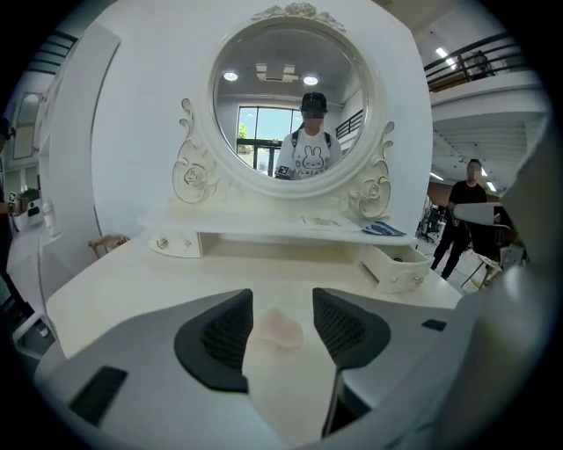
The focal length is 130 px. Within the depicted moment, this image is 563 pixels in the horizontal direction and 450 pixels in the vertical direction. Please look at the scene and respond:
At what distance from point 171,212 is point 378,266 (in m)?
0.55

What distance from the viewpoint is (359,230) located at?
0.29 meters

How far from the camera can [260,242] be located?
38.2cm

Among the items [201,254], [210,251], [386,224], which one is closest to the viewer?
[201,254]

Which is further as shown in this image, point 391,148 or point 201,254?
point 391,148

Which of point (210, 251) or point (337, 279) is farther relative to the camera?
point (210, 251)

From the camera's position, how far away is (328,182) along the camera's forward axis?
1.069 feet

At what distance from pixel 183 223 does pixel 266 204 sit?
21.0 cm

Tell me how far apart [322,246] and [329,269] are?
4.08 inches

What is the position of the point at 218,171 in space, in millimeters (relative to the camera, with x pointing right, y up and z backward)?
(-161, 132, -319)

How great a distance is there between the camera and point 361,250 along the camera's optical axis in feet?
0.98

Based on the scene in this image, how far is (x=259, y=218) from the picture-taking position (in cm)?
32.4

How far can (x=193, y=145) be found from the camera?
28.8 cm

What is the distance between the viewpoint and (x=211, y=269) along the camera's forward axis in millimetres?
257

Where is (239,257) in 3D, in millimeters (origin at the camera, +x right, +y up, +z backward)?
(-98, -86, -310)

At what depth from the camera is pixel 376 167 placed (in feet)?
1.05

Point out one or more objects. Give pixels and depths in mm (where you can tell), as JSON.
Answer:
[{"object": "drawer", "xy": [399, 269], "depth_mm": 193}, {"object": "pale pink puff", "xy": [277, 329]}]

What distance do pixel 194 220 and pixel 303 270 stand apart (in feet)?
0.91
